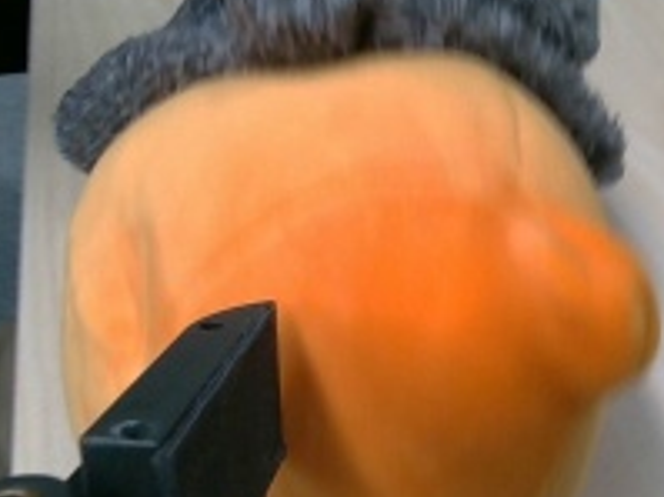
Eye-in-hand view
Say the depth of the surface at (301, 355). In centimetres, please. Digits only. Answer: 11.4
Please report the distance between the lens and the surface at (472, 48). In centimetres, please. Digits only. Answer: 16.2
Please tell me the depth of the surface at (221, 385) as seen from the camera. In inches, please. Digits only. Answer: 3.0
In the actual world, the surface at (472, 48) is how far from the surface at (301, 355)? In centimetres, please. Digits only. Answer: 8.6
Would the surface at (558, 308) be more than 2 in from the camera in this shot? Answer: Yep.
